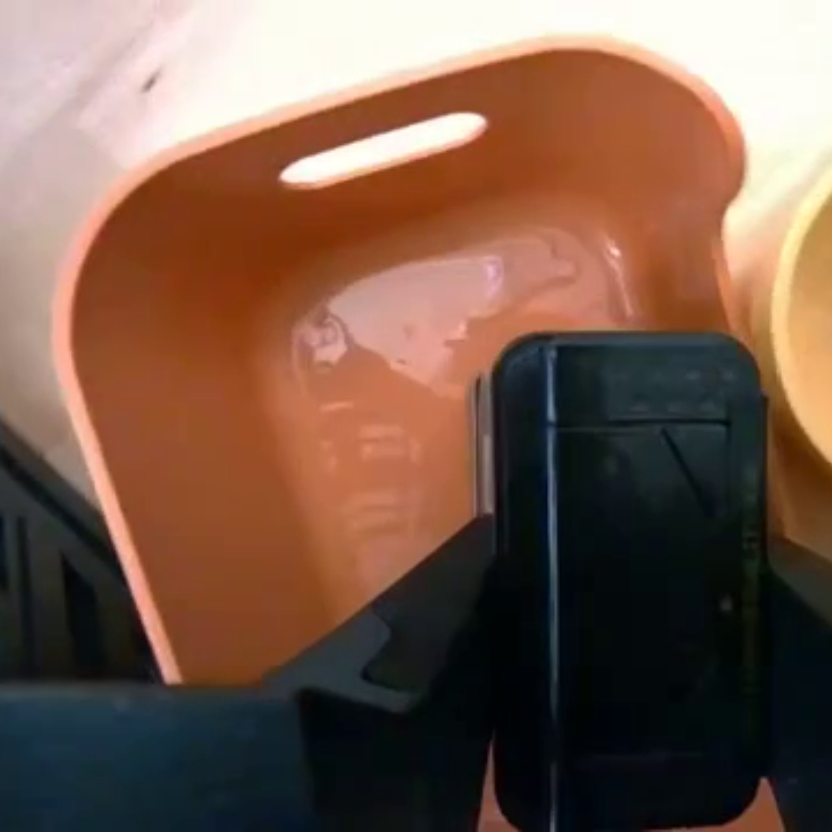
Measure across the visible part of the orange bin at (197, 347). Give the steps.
True size ≈ 10.2 cm
Opposite edges: (102, 503), (663, 74)
Apparent size = √((663 - 102)² + (503 - 74)²) = 706 px
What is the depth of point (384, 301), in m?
0.165
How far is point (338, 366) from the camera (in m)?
0.166
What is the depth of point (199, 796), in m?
0.037
